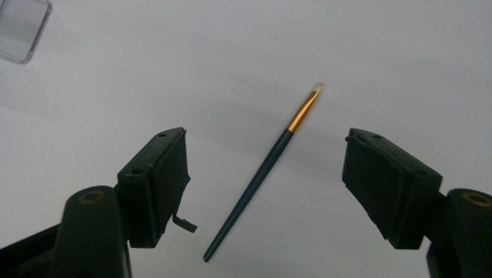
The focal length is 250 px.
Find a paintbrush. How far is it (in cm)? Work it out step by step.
Position in the image: (263, 170)
Opposite edges: (203, 260), (321, 84)
Size in pixels = √((321 − 203)² + (260 − 84)²) = 212 px
Real size ≈ 15.6 cm
Depth = focal length × real size / size in pixels = 250 × 15.6 / 212 = 18.4 cm
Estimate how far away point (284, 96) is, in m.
0.19
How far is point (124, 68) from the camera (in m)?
0.20
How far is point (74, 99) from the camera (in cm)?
20.1
